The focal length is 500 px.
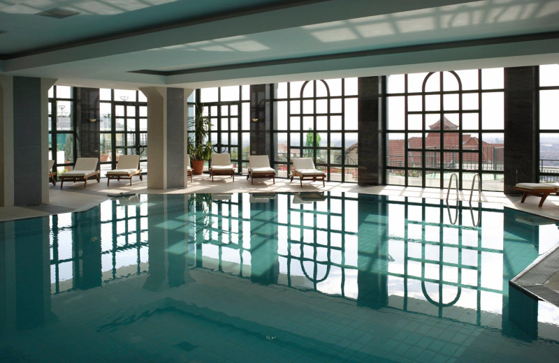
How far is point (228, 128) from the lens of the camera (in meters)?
19.6

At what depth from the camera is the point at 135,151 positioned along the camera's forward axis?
1914 cm

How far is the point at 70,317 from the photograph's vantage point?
4.96 meters

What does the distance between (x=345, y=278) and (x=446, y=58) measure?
210 inches

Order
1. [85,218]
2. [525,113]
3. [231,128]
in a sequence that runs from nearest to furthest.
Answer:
1. [85,218]
2. [525,113]
3. [231,128]

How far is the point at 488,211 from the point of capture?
11.3 m

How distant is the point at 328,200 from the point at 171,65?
522 cm

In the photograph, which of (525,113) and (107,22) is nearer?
(107,22)

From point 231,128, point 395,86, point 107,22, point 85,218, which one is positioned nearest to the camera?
point 107,22

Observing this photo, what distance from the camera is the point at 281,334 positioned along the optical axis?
461cm

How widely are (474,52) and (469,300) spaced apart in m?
5.41

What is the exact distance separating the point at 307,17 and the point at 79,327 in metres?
4.47

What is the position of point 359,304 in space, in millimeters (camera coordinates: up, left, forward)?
(-1335, -866, 5402)

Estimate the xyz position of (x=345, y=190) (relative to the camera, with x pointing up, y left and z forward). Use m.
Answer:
(-0.28, -1.95, 14.77)

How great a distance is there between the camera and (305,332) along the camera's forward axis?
466 cm

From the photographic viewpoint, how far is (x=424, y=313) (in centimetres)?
517

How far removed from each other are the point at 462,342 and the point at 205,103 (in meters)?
17.0

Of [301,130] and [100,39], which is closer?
[100,39]

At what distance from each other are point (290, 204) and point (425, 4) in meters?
7.27

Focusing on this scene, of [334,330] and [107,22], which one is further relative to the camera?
[107,22]

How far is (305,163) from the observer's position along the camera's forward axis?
54.2ft

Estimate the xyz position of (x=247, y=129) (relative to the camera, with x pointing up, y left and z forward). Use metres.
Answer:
(2.00, 1.22, 19.12)

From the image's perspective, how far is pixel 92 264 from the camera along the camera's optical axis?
6992 millimetres
